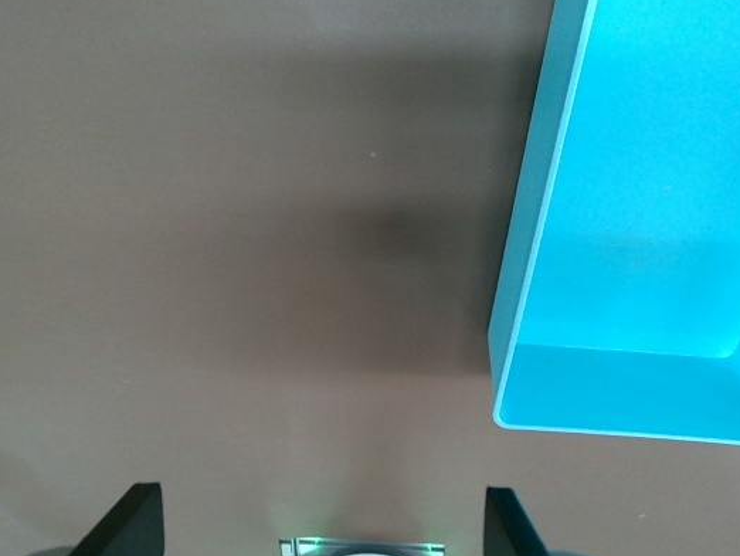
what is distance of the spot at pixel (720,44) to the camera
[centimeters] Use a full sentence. From the viewpoint of this photo, the spot at pixel (720,44) is 37.4 cm away.
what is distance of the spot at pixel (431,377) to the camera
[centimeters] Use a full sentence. From the viewpoint of this photo, the spot at pixel (431,377) is 51.5 cm away.
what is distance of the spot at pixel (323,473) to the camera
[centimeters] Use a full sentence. From the viewpoint of this photo, the spot at pixel (323,473) is 58.2 cm away.
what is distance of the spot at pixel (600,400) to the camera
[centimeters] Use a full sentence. From the viewpoint of this photo, the spot at pixel (600,400) is 43.0 cm away.
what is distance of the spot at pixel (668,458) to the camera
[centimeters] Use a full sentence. From the viewpoint of this photo, the spot at pixel (668,458) is 55.4 cm away.
